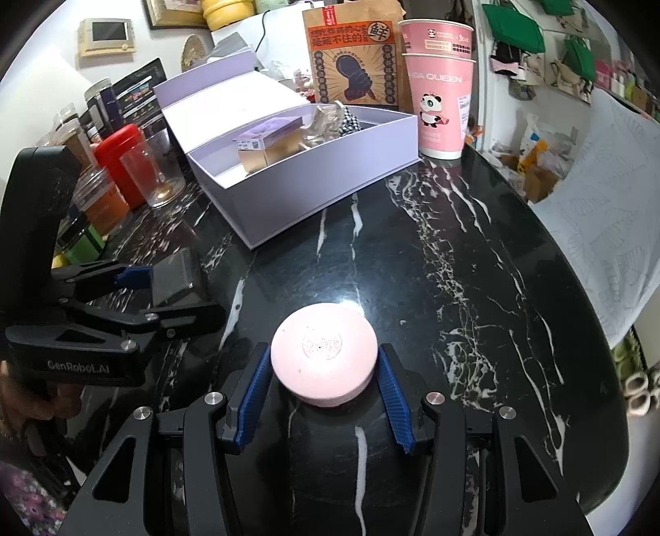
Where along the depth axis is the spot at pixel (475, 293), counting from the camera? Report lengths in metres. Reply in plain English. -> Seen from the camera, the spot at pixel (475, 293) lies at a depth of 0.140 m.
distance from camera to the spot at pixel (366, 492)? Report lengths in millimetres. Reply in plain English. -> The distance between the lens and the spot at pixel (366, 492) is 84 mm.
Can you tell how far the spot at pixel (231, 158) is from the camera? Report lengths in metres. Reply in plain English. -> In this image, the depth of the spot at pixel (231, 158) is roughly 0.338 m.
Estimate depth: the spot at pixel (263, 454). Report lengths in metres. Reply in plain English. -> Looking through the camera, the spot at pixel (263, 454) is about 0.103 m away.
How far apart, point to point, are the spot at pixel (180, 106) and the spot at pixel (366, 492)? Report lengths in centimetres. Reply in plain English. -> The spot at pixel (366, 492) lies at a distance from the spot at pixel (180, 106) of about 58.8 cm.
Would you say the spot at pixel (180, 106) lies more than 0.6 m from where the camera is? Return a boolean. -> false
